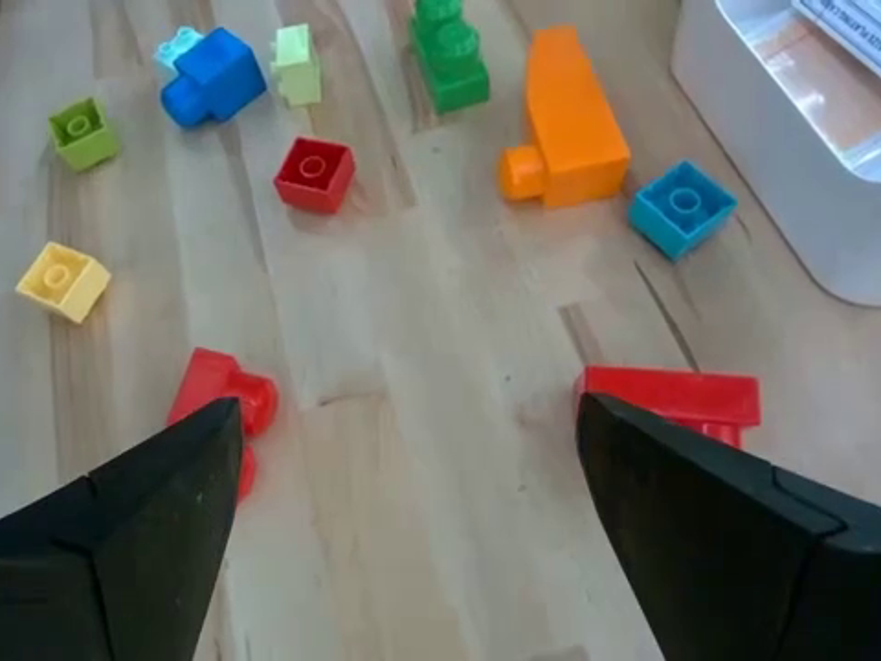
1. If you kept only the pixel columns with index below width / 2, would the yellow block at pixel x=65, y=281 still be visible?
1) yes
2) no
1) yes
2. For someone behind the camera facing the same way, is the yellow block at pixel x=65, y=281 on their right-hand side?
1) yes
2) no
2) no
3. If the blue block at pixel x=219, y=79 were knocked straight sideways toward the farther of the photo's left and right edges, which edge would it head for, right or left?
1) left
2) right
2) right
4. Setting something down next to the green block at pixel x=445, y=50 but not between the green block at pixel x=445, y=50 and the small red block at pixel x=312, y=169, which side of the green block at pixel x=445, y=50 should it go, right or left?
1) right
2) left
1) right
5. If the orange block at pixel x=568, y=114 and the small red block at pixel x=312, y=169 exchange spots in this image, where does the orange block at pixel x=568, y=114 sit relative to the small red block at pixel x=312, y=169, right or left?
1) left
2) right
1) left
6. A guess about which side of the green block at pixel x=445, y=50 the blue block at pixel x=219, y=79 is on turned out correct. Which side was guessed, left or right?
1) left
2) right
1) left
